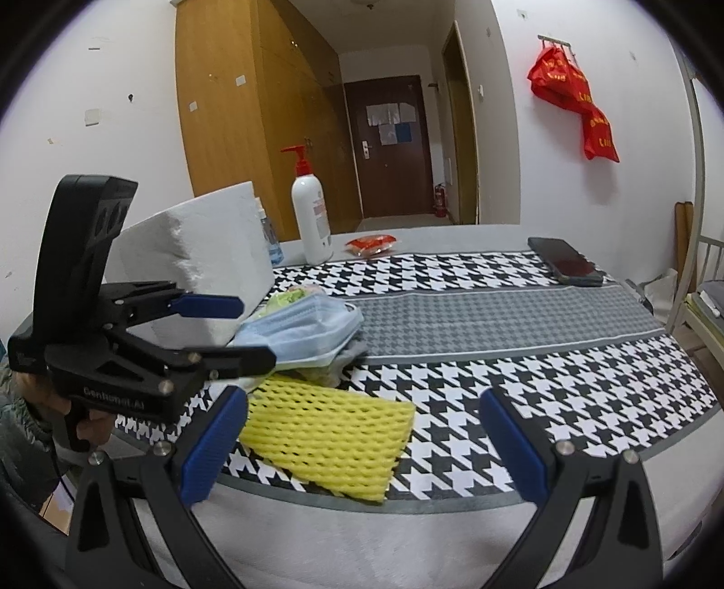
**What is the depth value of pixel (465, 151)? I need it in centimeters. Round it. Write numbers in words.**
Two hundred twenty-seven centimetres

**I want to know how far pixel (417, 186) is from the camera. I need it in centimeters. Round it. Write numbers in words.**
Three hundred fifty-four centimetres

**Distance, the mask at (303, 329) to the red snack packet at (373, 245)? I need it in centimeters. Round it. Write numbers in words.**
Twenty-eight centimetres

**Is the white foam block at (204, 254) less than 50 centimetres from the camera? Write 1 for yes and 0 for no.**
1

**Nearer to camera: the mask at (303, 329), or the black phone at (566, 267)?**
The mask

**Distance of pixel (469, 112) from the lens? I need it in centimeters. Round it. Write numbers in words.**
Two hundred one centimetres

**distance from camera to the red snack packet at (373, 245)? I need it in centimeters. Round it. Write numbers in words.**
Forty-three centimetres

